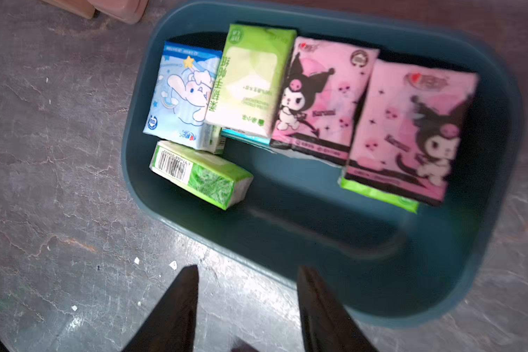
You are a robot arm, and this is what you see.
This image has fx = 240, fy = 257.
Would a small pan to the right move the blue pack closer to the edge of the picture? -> yes
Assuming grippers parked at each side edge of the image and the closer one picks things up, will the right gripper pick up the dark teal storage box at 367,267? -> yes
